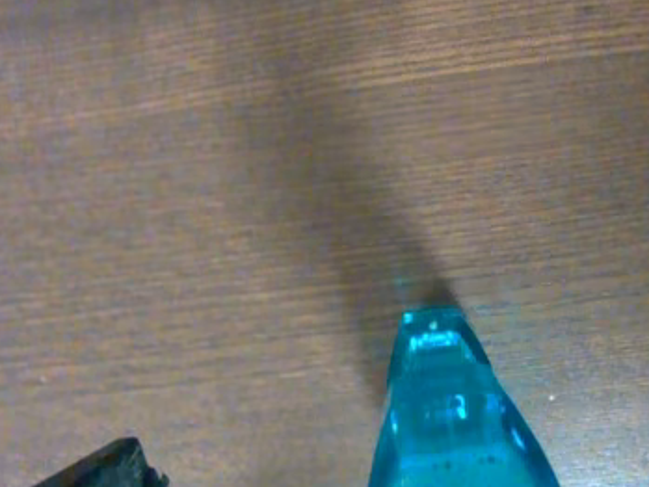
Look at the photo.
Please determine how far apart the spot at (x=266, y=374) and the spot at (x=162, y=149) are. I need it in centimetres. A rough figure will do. That's roughly 9 cm.
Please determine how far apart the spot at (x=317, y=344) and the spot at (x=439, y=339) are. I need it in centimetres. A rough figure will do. That's roughly 6 cm.
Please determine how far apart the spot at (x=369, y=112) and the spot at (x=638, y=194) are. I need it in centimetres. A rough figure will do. That's roughly 11 cm.
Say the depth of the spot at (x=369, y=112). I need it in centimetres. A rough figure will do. Roughly 23 cm.
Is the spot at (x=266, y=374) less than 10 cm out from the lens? No
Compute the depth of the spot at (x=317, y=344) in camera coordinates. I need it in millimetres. Maybe 234 mm.
